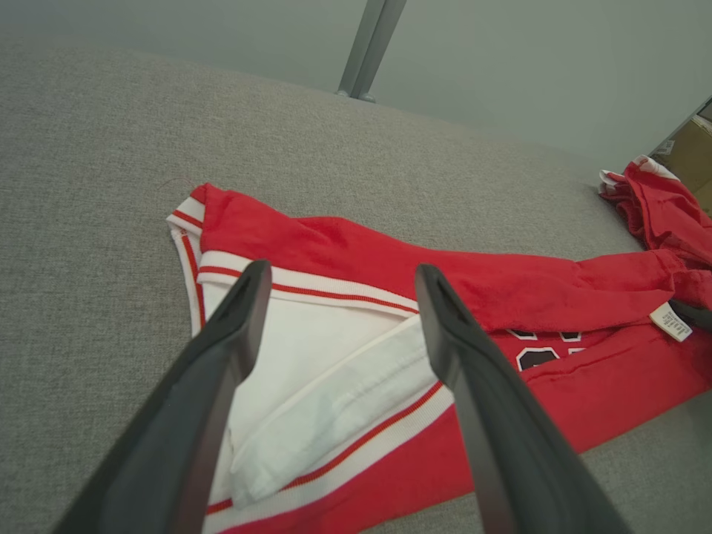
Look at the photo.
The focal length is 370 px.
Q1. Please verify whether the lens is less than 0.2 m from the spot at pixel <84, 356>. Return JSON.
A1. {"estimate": true}

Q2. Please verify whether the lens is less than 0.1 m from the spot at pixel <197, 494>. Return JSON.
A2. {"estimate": true}

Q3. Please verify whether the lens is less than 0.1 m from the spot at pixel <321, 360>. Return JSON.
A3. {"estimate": false}

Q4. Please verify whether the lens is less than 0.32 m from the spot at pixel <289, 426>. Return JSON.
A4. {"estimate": true}

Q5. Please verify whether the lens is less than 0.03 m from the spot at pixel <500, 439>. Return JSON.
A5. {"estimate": false}

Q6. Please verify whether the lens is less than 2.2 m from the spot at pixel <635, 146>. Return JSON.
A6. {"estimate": true}

